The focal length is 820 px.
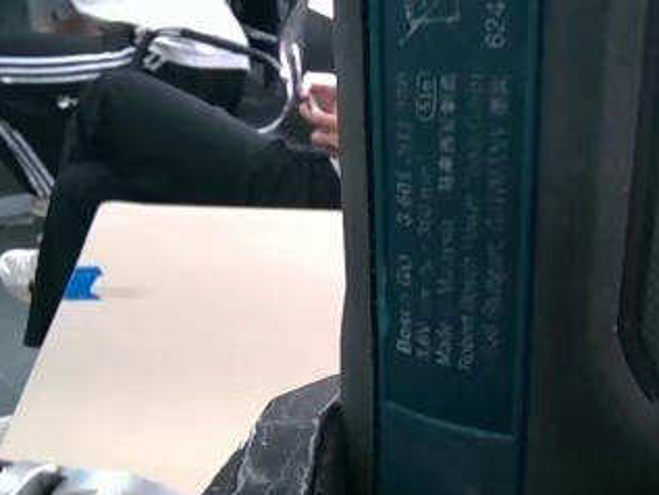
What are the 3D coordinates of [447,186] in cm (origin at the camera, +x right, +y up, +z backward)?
(0.9, 0.5, -6.2)

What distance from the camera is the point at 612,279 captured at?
0.060m

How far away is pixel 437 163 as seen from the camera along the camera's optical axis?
62 mm

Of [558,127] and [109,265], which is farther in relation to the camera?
[109,265]

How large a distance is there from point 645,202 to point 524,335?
0.014 m

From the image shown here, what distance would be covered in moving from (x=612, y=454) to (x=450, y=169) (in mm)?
27

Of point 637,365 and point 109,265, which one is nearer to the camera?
point 637,365

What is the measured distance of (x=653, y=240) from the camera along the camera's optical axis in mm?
59

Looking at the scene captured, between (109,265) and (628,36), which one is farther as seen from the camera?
(109,265)

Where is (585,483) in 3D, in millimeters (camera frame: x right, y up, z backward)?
(21, -20, -64)

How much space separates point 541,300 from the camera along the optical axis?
0.061 metres

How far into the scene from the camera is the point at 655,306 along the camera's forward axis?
6.1 centimetres

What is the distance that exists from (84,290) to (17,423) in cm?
13.4

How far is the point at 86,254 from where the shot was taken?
57.6cm

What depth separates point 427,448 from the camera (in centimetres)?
6.8

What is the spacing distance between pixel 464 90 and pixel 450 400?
0.025m

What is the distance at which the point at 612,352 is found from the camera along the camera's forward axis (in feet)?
0.201

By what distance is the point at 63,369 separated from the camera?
457 millimetres

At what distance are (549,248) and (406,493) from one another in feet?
0.086

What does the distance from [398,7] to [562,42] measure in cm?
1.3

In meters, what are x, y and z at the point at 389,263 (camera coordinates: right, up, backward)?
(0.005, -0.001, -0.066)
